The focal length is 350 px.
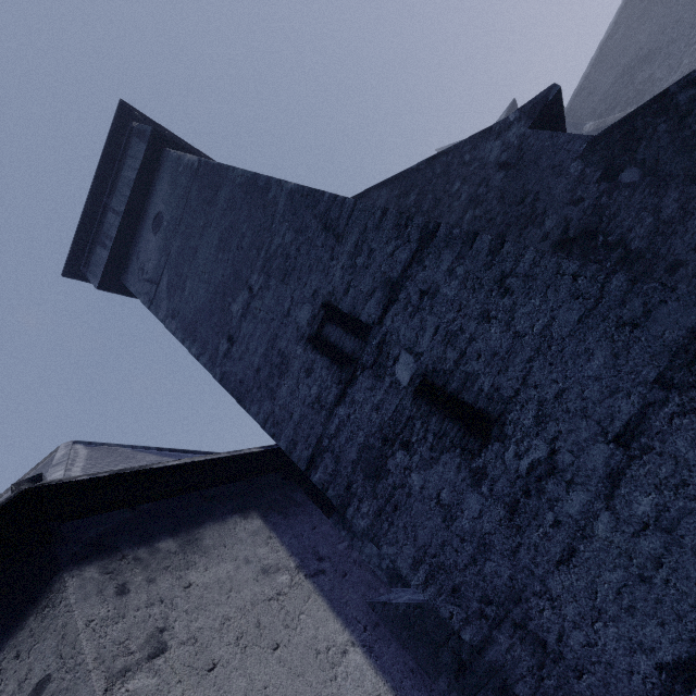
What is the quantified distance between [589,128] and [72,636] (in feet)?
79.3

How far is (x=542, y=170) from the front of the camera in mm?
5430

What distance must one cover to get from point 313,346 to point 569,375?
2840 mm

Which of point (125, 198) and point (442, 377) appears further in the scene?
point (125, 198)

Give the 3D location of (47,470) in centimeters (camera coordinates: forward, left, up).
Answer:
(541, 468, -190)

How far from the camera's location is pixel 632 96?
625 inches

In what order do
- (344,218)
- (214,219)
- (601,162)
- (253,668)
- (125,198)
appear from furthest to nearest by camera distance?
(125,198), (214,219), (601,162), (344,218), (253,668)

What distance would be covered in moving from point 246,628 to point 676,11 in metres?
26.3

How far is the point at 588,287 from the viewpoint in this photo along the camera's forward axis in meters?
2.87

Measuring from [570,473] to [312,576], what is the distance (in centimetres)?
297

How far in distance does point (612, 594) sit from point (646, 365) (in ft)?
5.59

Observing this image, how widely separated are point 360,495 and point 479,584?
138 cm

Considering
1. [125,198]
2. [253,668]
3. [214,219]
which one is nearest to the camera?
[253,668]

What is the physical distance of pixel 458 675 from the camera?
341cm

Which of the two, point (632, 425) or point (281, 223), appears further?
point (281, 223)

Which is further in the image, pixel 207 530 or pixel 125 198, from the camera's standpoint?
pixel 125 198

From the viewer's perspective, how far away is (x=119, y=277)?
8.48 m

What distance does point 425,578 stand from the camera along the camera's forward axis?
3369 mm

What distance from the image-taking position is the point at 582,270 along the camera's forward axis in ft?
9.53

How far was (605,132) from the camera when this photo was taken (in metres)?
4.75

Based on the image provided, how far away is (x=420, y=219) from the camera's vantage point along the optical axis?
3.85 metres

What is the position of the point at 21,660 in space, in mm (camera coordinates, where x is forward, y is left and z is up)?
(2564, 2408, -2304)

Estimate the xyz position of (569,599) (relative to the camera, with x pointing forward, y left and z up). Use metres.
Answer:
(2.71, -1.72, -1.96)
